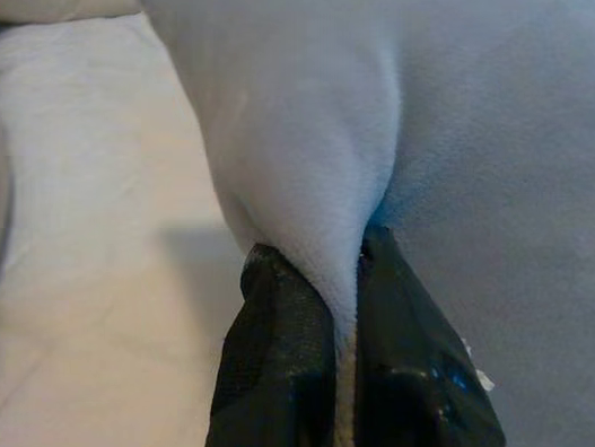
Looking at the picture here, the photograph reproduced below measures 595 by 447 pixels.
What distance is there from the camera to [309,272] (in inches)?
2.85

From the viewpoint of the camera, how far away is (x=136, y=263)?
392 millimetres

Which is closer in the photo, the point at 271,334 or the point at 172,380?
the point at 271,334

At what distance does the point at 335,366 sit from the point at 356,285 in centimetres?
1.3

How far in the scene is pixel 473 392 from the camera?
0.208ft

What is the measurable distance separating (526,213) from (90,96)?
2.356 ft

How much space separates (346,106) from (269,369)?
5.8 centimetres

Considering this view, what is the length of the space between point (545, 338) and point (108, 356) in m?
0.30

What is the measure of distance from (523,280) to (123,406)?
0.882 feet

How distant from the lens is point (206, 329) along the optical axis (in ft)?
1.11

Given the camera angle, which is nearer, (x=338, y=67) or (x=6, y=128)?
(x=338, y=67)

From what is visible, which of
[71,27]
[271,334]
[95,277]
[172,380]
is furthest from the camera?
[71,27]

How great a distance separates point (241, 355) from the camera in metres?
0.06

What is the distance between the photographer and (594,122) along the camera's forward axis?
9.7 centimetres

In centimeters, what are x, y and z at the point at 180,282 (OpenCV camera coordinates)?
(-9.6, 4.9, 37.5)

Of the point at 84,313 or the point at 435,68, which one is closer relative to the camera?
the point at 435,68

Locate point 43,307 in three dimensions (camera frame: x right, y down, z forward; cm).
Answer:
(-19.4, 6.4, 34.7)

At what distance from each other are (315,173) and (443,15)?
6.2cm

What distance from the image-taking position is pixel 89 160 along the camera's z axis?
533 millimetres

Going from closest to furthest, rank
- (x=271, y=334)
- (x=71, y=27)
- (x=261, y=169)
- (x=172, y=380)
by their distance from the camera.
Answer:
(x=271, y=334) < (x=261, y=169) < (x=172, y=380) < (x=71, y=27)

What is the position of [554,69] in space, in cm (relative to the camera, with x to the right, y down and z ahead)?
(5.8, -3.5, 10.3)

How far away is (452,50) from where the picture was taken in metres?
0.11

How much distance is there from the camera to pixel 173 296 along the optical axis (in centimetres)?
36.3
